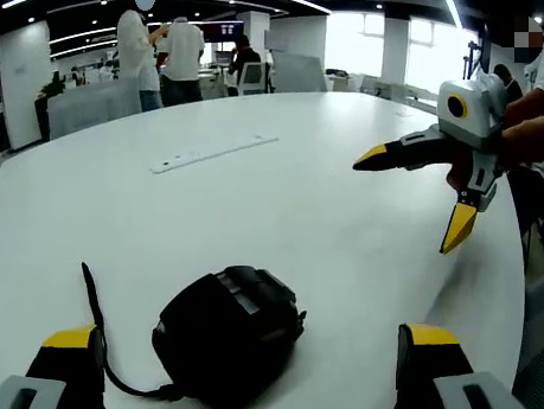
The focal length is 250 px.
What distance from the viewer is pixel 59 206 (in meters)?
0.303

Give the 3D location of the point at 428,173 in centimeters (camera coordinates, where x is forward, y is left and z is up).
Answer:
(48.5, -35.3, 7.0)

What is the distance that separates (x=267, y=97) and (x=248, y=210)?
0.967 m

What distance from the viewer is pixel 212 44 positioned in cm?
500.0

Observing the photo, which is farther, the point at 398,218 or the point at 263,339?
the point at 398,218

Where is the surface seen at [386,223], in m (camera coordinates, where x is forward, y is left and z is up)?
(0.317, -0.157, -0.025)

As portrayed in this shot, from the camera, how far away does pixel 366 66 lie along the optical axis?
17.008 feet

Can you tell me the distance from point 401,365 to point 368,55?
6677mm

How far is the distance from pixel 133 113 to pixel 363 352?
1238 mm

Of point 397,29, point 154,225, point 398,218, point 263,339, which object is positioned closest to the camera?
point 263,339

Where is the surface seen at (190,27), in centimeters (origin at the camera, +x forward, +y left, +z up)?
(270.8, 109.8, 244.3)

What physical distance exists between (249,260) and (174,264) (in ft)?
0.252

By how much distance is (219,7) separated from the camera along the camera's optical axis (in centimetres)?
538.3

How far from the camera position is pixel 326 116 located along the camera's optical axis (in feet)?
2.773

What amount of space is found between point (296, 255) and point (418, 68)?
611.2 centimetres

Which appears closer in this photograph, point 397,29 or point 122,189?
point 122,189

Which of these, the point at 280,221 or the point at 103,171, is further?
the point at 103,171

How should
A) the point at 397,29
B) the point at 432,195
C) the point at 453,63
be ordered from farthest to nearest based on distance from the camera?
the point at 397,29 > the point at 453,63 > the point at 432,195

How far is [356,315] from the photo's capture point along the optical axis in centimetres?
19.7

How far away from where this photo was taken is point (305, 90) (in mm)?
1647

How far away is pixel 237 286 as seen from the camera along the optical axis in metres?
0.121

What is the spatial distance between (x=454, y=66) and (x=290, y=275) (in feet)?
19.925

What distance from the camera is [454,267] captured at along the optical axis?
244 millimetres
